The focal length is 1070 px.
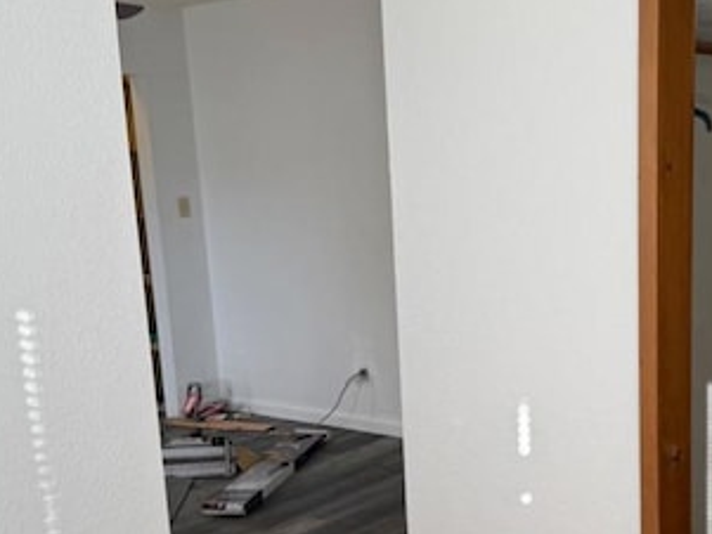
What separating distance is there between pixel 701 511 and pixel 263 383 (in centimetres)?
362

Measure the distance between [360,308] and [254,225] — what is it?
3.07 feet

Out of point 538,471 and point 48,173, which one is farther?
point 538,471

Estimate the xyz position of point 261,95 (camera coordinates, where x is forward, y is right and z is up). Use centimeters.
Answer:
(641, -53, 97)

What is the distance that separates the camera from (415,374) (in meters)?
2.55

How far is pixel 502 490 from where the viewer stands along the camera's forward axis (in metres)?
2.40

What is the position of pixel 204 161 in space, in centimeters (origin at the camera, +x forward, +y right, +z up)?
(681, -90, 63)

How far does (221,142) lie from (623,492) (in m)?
4.87

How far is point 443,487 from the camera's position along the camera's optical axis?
8.31 feet

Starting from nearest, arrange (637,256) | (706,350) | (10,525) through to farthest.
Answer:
1. (10,525)
2. (637,256)
3. (706,350)

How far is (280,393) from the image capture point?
21.8 ft

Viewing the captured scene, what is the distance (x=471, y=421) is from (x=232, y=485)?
282cm

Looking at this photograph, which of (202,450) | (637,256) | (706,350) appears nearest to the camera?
(637,256)

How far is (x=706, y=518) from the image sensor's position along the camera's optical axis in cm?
361

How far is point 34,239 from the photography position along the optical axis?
1.73 metres

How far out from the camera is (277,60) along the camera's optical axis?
627 centimetres

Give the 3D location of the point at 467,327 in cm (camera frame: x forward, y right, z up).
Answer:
(242, 25, -14)

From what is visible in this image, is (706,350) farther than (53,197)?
Yes

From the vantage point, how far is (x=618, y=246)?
212 centimetres

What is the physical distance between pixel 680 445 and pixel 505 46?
909mm

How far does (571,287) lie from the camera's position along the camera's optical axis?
221 cm

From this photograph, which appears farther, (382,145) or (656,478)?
(382,145)

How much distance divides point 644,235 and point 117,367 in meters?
1.01
